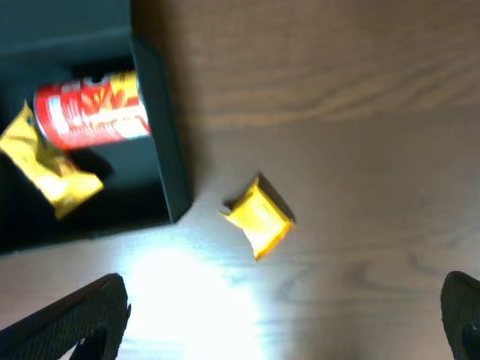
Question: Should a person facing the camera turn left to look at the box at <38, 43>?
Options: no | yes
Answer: no

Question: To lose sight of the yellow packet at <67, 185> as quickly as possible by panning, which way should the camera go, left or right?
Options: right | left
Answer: right

